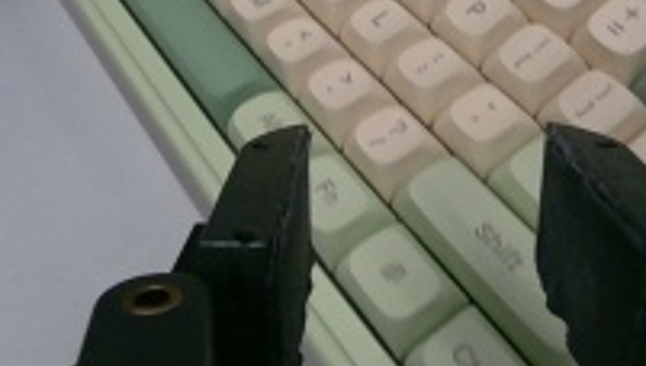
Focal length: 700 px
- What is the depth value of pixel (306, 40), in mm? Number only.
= 172
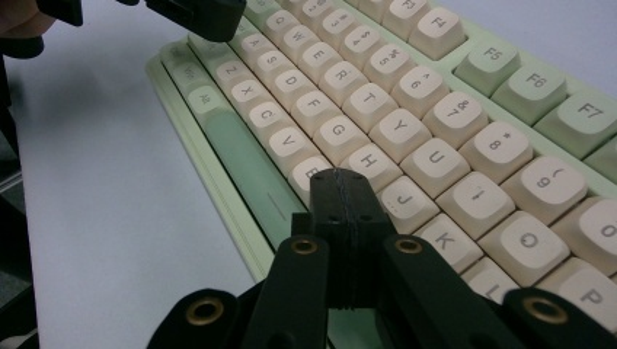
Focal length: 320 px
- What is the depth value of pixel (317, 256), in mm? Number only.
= 63
